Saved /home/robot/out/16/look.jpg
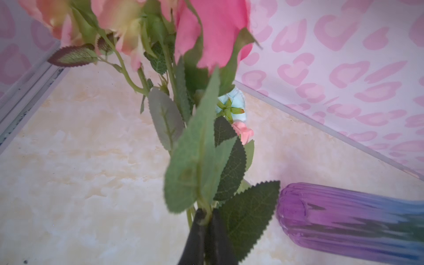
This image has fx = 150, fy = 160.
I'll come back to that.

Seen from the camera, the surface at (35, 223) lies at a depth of 19.3 centimetres.
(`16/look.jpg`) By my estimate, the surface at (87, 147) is 23.5 centimetres from the camera.
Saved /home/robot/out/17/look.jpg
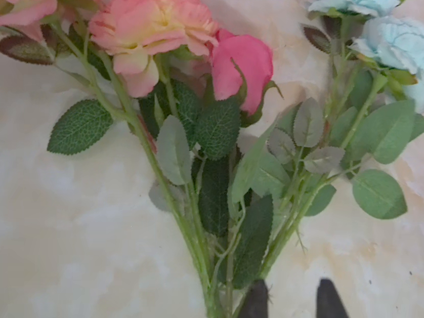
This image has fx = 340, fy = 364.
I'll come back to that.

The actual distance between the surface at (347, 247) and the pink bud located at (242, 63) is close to 15.2 centimetres.
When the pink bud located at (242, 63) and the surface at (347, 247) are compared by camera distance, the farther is the surface at (347, 247).
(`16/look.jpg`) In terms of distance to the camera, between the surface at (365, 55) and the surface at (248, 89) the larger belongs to the surface at (248, 89).
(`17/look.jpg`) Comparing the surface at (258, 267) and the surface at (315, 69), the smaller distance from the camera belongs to the surface at (258, 267).
